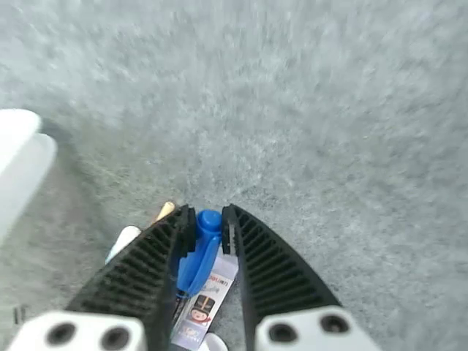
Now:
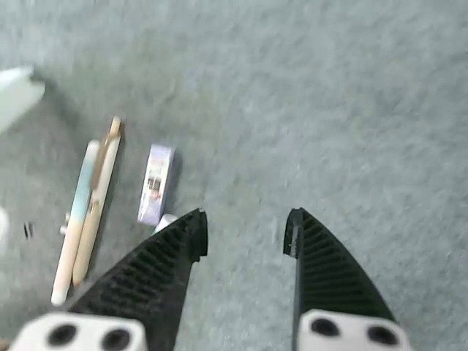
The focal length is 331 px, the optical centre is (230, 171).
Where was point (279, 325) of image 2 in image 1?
out of view
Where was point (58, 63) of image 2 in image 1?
[99, 111]
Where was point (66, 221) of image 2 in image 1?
hidden
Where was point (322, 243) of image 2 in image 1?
on the gripper
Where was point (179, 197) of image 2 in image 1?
[229, 313]
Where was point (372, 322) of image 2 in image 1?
on the gripper
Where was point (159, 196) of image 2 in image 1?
[209, 319]
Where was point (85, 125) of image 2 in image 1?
[121, 200]
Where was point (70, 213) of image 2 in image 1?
hidden
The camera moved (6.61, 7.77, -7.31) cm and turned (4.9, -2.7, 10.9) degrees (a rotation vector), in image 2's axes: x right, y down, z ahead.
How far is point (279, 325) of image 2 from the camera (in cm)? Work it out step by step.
Match in image 1: out of view, so can't triangulate
Estimated depth ≈ 27.8 cm
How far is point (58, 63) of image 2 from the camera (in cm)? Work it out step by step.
Match in image 1: (99, 111)
Lens distortion: small
Without the rotation = (99, 111) rotated by (-4.9, 2.7, -10.9) degrees = (112, 164)
Parallax in y = 164 − 63 = 101 px
Pixels from centre = 164 − 171 = -7 px
Depth = (focal length × move down − pixels from centre × move ahead) ÷ parallax = (331 × 7.77 − (-7) × (-7.31)) ÷ 101 = (2571.87 − 51.17) ÷ 101 = 2520.7 ÷ 101 = 25.0 cm
